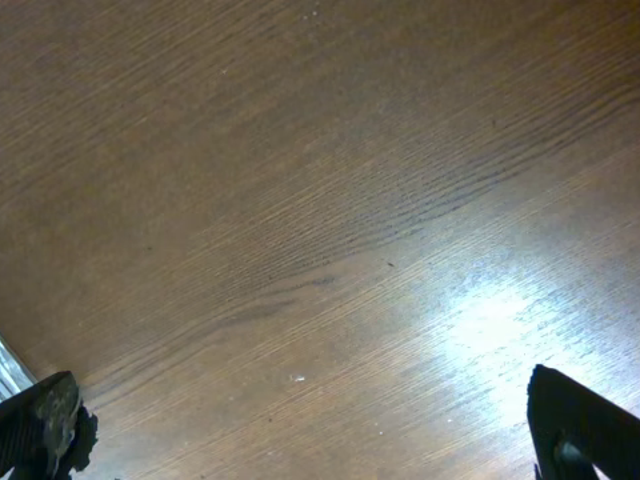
**does the spot at pixel (23, 450) sit closer to the lens than the spot at pixel (312, 43) does**
Yes.

**please estimate depth for the spot at pixel (78, 30)
Report lengths in inches.**
10.7 in.

**Give the depth of the spot at pixel (327, 90) relative to the camera. Report lengths in inches.**
11.9 in.

**Of the two, the spot at pixel (95, 103) and the spot at pixel (579, 140), which is closest to the camera?**
The spot at pixel (95, 103).

**Compute the depth of the spot at pixel (86, 267) in camera coordinates. Report lengths in inches.**
12.0 in.

**I want to know how far the spot at pixel (23, 450) is from the spot at pixel (78, 30). Report lengths in inches.**
11.3 in.

